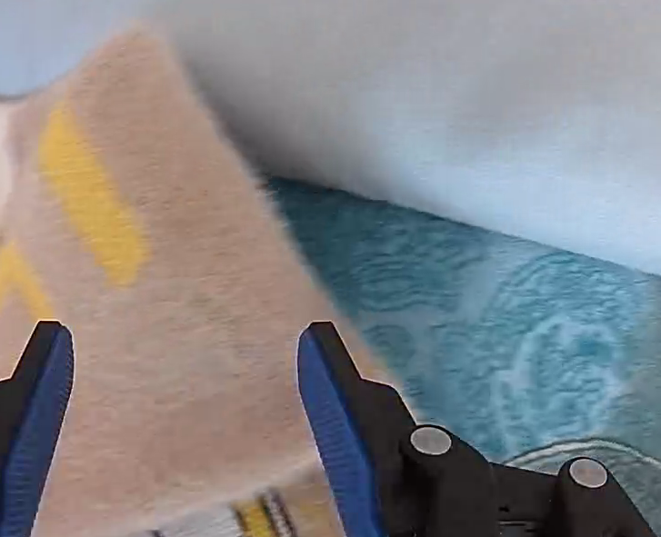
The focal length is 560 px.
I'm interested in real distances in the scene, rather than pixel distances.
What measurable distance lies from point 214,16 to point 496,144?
0.12 meters

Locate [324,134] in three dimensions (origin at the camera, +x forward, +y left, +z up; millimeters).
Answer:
(200, 2, 48)

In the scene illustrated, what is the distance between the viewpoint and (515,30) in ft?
0.62

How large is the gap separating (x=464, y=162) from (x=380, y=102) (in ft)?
0.12

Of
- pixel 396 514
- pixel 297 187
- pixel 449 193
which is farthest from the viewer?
pixel 297 187

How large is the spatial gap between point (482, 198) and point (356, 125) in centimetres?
5.3

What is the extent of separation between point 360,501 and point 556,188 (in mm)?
145

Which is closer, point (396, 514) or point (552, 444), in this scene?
point (396, 514)

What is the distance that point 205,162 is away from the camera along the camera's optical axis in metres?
0.18

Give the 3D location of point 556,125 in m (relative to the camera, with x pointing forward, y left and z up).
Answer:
(0.183, -0.083, 0.046)

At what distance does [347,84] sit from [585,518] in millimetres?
162

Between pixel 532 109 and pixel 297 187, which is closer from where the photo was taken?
pixel 532 109

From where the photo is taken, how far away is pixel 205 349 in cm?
17.1

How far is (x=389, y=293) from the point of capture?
221 mm

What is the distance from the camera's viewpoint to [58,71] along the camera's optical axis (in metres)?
0.21

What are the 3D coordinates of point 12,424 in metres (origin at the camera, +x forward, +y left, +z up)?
(0.076, 0.048, -0.027)

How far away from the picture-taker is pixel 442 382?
0.21 m

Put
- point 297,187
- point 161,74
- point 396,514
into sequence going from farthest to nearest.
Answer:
point 297,187 → point 161,74 → point 396,514

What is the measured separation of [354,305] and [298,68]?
0.09 m

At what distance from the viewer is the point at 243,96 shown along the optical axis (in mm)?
200

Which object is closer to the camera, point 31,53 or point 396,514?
point 396,514

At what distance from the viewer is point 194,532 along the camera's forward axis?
19.6cm

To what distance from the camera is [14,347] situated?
0.18 m
